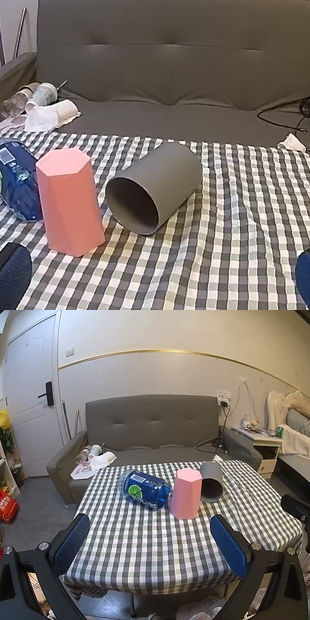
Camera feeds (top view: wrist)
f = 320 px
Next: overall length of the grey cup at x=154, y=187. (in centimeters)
11.8 cm.
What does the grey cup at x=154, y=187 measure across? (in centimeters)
6.8 cm.
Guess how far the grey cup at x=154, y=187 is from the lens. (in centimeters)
31.0 cm.
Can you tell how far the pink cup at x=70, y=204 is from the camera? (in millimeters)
281 mm.
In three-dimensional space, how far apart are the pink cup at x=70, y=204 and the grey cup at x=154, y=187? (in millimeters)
82 mm.
